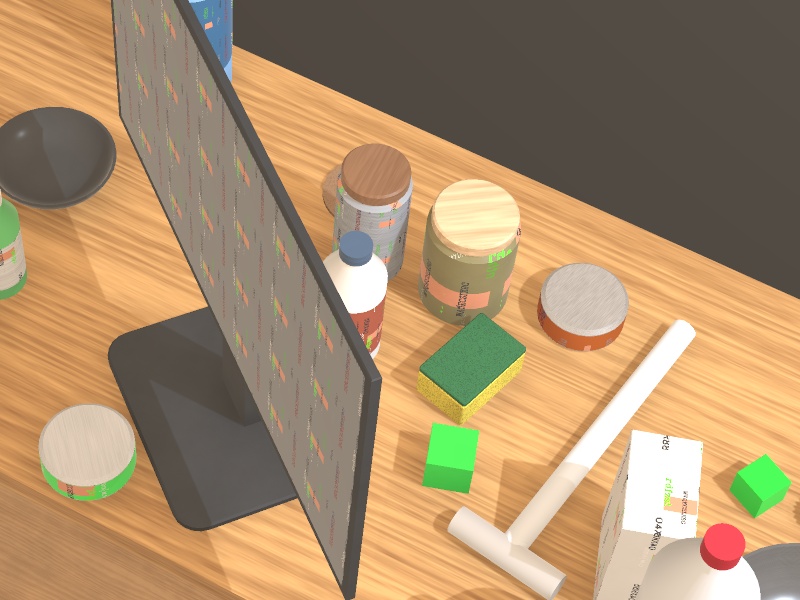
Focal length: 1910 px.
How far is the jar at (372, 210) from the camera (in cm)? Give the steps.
Actual size ≈ 6.9 cm
Edge pixels: (335, 206), (408, 215)
Apparent size = √((408 − 335)² + (215 − 206)²) = 74 px
Distance from the camera = focal length × actual size ÷ apparent size = 1910 × 6.9 ÷ 74 = 178.1 cm
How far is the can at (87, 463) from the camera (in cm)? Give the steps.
Actual size ≈ 8.8 cm
Edge pixels: (87, 403), (87, 500)
Apparent size = 500 − 403 = 97 px
Distance from the camera = focal length × actual size ÷ apparent size = 1910 × 8.8 ÷ 97 = 173.3 cm
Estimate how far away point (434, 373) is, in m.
1.753
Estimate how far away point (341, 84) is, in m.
2.461
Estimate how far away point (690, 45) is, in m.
2.112
